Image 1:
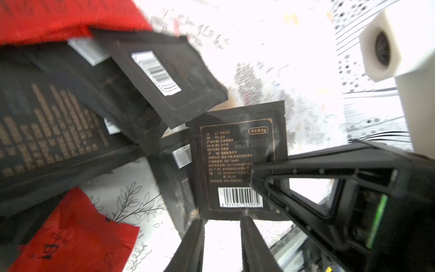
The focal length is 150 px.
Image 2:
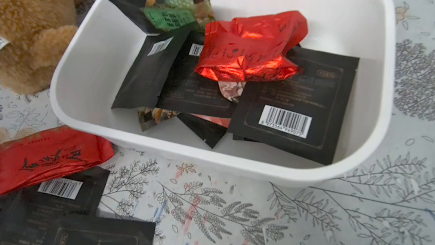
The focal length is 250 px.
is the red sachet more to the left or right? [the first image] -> left
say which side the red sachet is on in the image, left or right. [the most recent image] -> left
